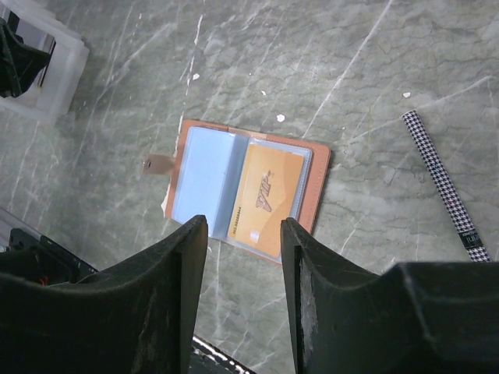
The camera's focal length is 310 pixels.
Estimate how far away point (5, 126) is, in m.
0.556
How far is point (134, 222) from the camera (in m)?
0.359
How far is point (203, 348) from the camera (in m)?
0.299
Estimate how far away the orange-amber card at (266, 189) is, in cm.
26.0
